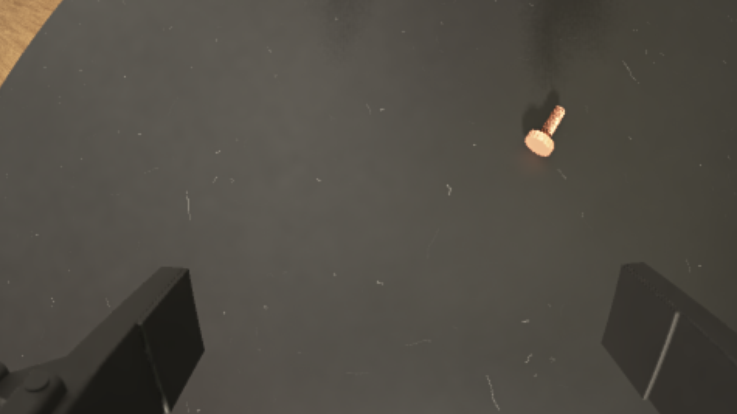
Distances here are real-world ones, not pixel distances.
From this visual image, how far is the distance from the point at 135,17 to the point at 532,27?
1.007ft

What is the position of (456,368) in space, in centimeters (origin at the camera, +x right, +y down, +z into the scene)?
(3.9, 7.2, 17.8)

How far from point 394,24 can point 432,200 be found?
0.114 metres

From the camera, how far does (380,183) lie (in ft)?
0.690

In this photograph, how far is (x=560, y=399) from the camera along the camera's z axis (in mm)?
164

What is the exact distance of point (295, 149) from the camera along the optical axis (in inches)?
8.87

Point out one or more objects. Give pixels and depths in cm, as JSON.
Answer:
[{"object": "bolt", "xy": [542, 138], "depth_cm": 18.7}]

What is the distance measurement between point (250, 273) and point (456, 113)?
134 mm

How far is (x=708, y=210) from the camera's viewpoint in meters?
0.173

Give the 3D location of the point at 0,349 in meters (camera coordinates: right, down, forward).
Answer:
(-0.281, 0.113, 0.227)

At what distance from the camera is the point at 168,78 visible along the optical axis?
0.262 meters

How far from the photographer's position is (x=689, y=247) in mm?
170

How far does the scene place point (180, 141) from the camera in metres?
0.243

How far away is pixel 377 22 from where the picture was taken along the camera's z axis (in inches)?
9.52
